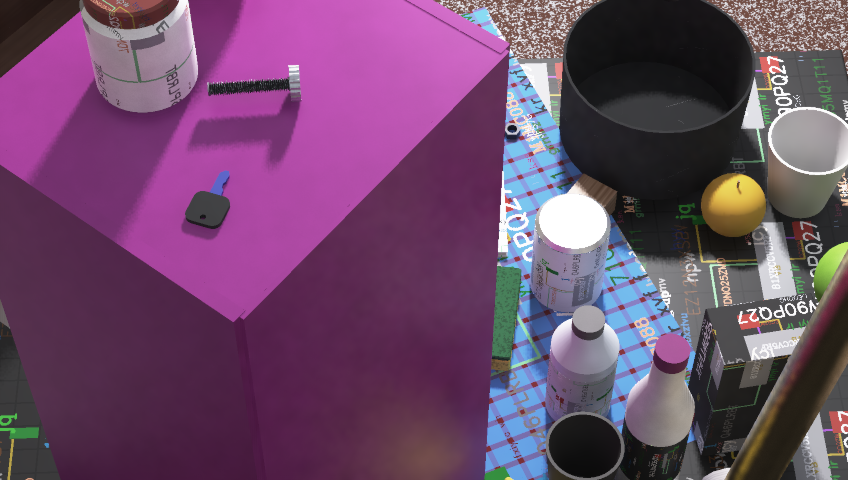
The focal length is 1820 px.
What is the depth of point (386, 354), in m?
1.345
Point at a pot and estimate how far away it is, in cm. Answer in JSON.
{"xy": [654, 89], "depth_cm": 201.3}
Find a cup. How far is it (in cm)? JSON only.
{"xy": [808, 151], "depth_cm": 192.3}
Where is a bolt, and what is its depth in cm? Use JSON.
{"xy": [261, 85], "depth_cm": 120.4}
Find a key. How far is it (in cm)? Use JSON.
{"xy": [209, 205], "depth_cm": 115.9}
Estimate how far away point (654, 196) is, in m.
1.923
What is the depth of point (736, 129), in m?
1.899
